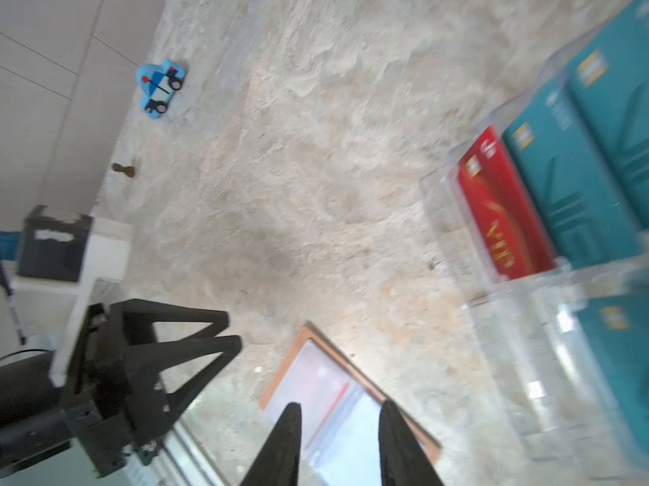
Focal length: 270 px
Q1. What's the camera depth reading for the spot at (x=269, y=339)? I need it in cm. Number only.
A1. 30.5

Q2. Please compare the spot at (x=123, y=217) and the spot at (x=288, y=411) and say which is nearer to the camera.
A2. spot at (x=288, y=411)

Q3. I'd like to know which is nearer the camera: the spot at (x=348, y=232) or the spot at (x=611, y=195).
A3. spot at (x=611, y=195)

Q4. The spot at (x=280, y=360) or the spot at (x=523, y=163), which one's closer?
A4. spot at (x=523, y=163)

